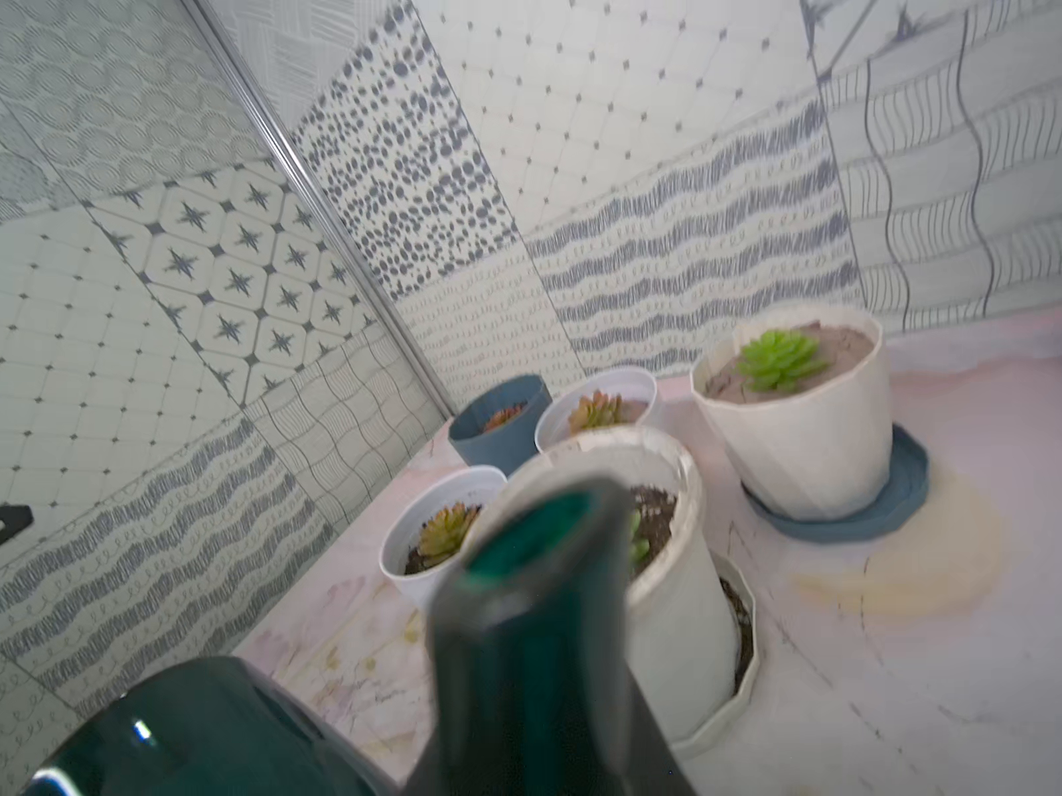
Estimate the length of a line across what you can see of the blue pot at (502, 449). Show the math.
Real size ≈ 12.3 cm
Opposite edges: (464, 460), (547, 391)
Size in pixels = √((547 - 464)² + (460 - 391)²) = 108 px
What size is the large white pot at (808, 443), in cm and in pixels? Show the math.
Real size ≈ 17.2 cm
Opposite edges: (785, 305), (798, 519)
Size in pixels = √((798 - 785)² + (519 - 305)²) = 214 px
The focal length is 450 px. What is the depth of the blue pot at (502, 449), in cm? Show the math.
Depth = focal length × real size / size in pixels = 450 × 12.3 / 108 = 51.2 cm
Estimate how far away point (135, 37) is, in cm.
70.3
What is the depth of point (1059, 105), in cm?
38.5
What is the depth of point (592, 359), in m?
0.769
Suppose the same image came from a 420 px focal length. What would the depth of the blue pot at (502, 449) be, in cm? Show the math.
Depth = focal length × real size / size in pixels = 420 × 12.3 / 108 = 47.8 cm
